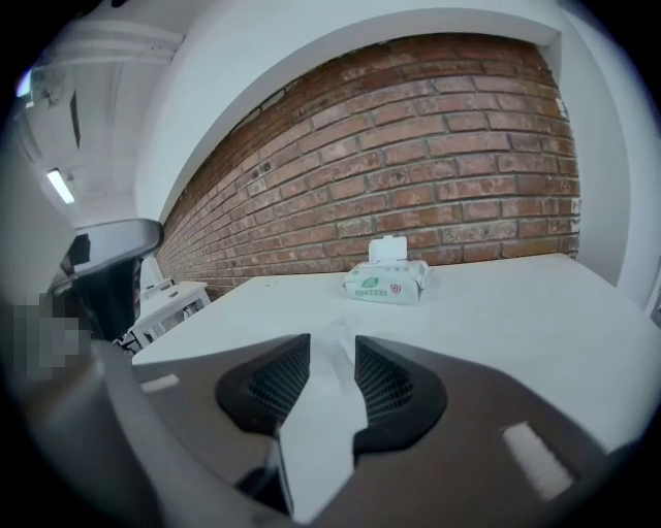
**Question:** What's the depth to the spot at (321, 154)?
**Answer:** 411 millimeters

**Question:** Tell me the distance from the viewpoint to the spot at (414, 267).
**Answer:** 264 millimeters

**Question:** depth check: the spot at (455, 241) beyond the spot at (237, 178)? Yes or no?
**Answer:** no

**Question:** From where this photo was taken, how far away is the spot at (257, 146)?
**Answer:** 479 millimeters

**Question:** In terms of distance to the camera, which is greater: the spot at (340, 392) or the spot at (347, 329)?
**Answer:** the spot at (347, 329)

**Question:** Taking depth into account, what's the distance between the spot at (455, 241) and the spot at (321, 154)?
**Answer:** 455 millimeters

